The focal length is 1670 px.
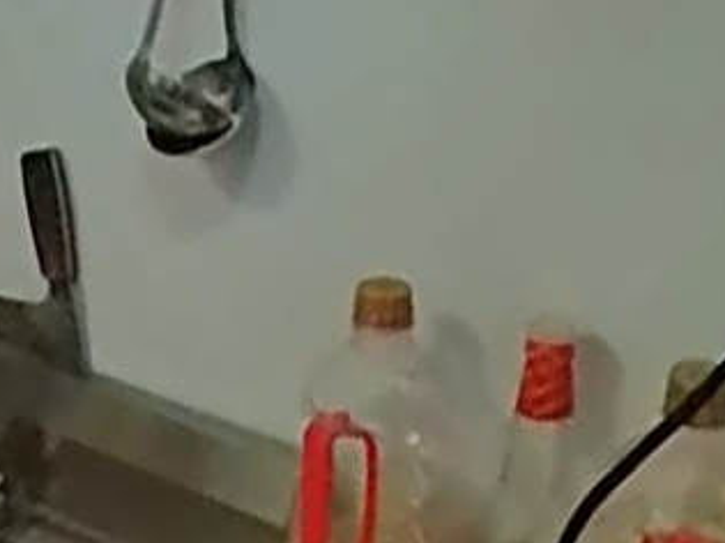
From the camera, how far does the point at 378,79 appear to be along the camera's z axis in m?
1.125

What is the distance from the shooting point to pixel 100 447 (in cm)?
126.9

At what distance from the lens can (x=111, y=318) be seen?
1.252m

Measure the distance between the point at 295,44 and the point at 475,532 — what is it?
0.333 metres

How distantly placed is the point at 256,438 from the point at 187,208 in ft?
0.672

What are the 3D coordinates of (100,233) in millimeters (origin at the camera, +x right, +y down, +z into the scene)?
(-193, -28, 1220)

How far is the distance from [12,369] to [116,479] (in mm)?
120

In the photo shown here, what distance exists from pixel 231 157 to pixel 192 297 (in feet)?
0.477

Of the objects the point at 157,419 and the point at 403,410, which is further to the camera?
the point at 157,419

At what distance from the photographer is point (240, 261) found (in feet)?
3.837

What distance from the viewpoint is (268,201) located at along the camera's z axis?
1136 millimetres

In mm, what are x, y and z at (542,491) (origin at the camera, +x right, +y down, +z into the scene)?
(105, 129, 997)

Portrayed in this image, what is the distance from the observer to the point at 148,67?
106.7 cm

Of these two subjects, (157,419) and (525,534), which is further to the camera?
(157,419)

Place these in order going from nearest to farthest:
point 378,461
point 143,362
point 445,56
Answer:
point 378,461 → point 445,56 → point 143,362

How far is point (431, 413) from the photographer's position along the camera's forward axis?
106.6 centimetres

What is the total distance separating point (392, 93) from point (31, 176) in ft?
1.038

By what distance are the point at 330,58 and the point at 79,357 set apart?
321mm

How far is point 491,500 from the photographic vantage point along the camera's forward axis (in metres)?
0.998

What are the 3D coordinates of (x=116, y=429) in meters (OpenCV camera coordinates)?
(-0.188, 0.121, 1.271)

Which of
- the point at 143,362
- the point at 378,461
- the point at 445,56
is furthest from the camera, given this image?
the point at 143,362

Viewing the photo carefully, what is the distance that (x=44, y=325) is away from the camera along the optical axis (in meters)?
1.310

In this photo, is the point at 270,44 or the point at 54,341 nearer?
the point at 270,44
